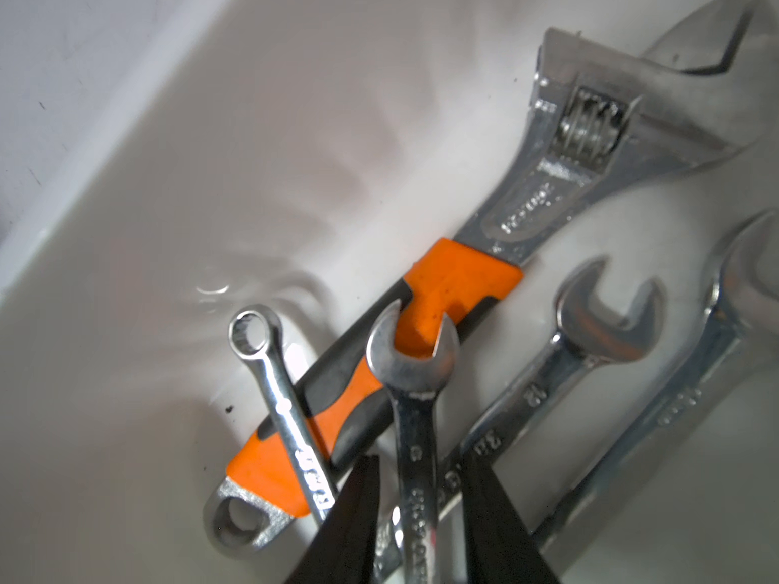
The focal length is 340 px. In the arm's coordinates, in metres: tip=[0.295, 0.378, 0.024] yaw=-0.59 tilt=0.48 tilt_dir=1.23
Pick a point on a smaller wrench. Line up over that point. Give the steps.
Smaller wrench: at (413, 379)
Spot straight below the gripper: (417, 473)
Error right in the image ≈ 0.000 m
Error up in the image ≈ 0.028 m
Image right, in the arm's axes = (cos(yaw), sin(yaw)) = (cos(-0.59), sin(-0.59)) = (0.831, -0.556)
Image up, in the arm's axes = (-sin(yaw), cos(yaw)) = (0.556, 0.831)
Move = error right × image right + error up × image up = 0.000 × (0.831, -0.556) + 0.028 × (0.556, 0.831) = (0.016, 0.023) m
Goal = tip + move = (0.295, 0.378) + (0.016, 0.023) = (0.311, 0.401) m
Distance to move = √(0.016² + 0.023²) = 0.028 m
Lined up to begin with (within 0.02 m)? 0.028 ≥ 0.02, so no
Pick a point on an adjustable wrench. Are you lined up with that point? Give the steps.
Adjustable wrench: at (631, 120)
Spot straight below the gripper: (417, 473)
Error right in the image ≈ 0.053 m
Error up in the image ≈ 0.087 m
Image right, in the arm's axes = (cos(yaw), sin(yaw)) = (cos(-0.59), sin(-0.59)) = (0.831, -0.556)
Image up, in the arm's axes = (-sin(yaw), cos(yaw)) = (0.556, 0.831)
Move = error right × image right + error up × image up = 0.053 × (0.831, -0.556) + 0.087 × (0.556, 0.831) = (0.092, 0.043) m
Goal = tip + move = (0.295, 0.378) + (0.092, 0.043) = (0.387, 0.421) m
Distance to move = √(0.092² + 0.043²) = 0.102 m
Lined up (within 0.02 m)? 0.102 ≥ 0.02, so no
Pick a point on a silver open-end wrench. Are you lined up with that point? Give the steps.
Silver open-end wrench: at (759, 325)
Spot straight below the gripper: (417, 473)
Error right in the image ≈ 0.090 m
Error up in the image ≈ 0.041 m
Image right, in the arm's axes = (cos(yaw), sin(yaw)) = (cos(-0.59), sin(-0.59)) = (0.831, -0.556)
Image up, in the arm's axes = (-sin(yaw), cos(yaw)) = (0.556, 0.831)
Move = error right × image right + error up × image up = 0.090 × (0.831, -0.556) + 0.041 × (0.556, 0.831) = (0.098, -0.016) m
Goal = tip + move = (0.295, 0.378) + (0.098, -0.016) = (0.393, 0.362) m
Distance to move = √(0.098² + (-0.016)²) = 0.099 m
Lined up (within 0.02 m)? 0.099 ≥ 0.02, so no
